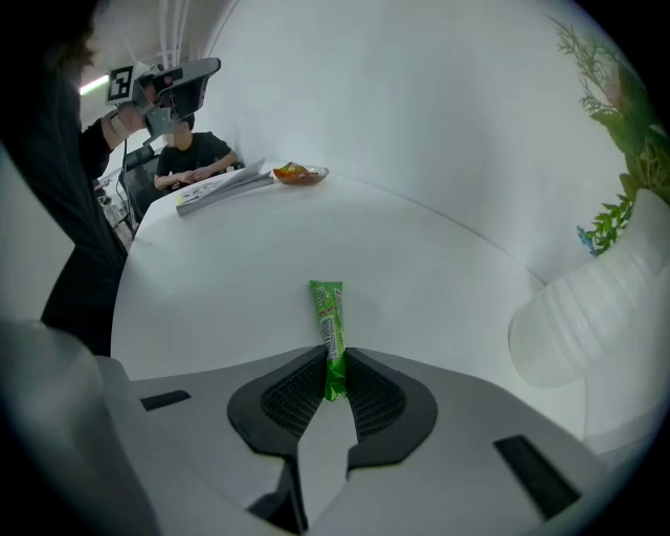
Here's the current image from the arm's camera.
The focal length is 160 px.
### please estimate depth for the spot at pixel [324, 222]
26.9 cm

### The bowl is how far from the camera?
36.5 cm

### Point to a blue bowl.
I can't answer that: there isn't a blue bowl in the photo.

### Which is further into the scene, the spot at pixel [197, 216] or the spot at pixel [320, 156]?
the spot at pixel [320, 156]

